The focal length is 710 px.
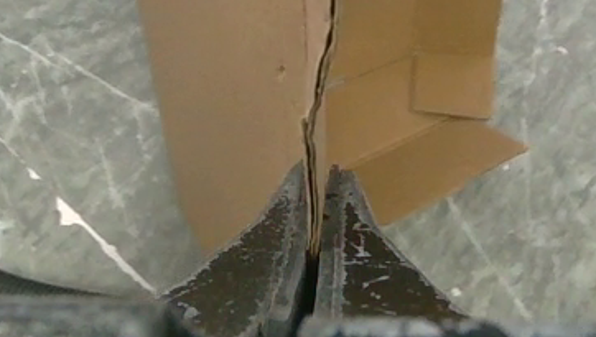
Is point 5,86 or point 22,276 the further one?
point 5,86

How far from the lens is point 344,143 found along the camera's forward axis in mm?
444

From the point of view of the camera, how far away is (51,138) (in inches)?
18.01

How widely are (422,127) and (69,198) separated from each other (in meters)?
0.221

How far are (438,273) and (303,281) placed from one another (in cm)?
33.2

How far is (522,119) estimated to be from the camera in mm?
485

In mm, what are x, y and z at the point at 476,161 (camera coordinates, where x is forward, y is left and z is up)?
(436, -111, 4)

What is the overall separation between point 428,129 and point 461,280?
0.104 metres

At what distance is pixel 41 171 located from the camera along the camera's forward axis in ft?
1.454

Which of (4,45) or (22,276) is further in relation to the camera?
(4,45)

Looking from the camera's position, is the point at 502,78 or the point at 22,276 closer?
the point at 22,276

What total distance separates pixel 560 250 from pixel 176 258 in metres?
0.226

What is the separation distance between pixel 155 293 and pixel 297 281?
0.335 m

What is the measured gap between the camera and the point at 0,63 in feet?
1.613

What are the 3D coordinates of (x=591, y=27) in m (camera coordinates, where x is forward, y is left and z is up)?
(0.543, -0.235, 0.113)

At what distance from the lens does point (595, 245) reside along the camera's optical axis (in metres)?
0.428

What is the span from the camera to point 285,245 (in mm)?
101

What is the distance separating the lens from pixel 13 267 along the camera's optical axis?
0.407 meters

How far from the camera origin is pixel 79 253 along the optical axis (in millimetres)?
413

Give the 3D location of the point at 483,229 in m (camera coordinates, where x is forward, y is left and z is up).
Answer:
(0.432, -0.113, -0.037)

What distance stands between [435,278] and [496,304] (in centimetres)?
3.7
